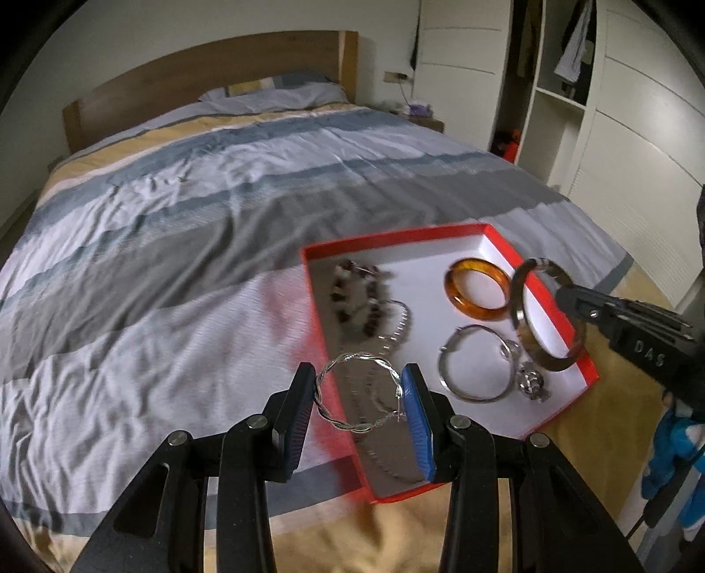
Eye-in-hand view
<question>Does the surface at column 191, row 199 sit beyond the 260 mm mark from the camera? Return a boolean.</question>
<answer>True</answer>
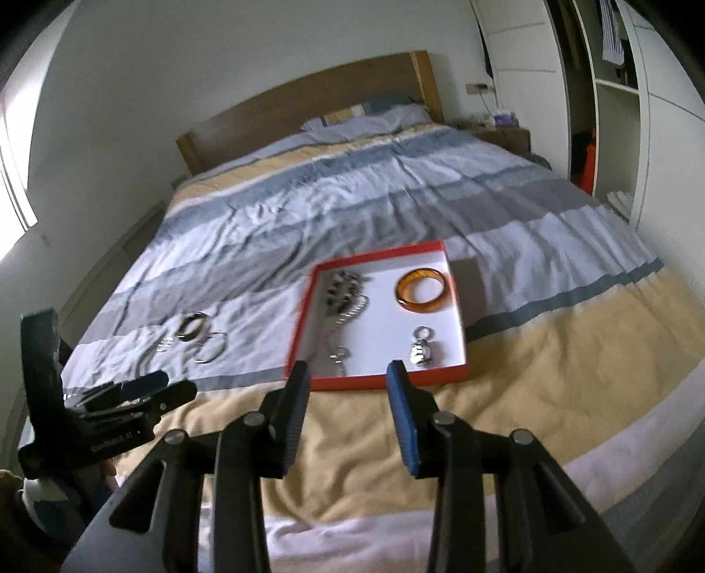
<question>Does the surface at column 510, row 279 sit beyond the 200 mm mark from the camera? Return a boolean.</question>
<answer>True</answer>
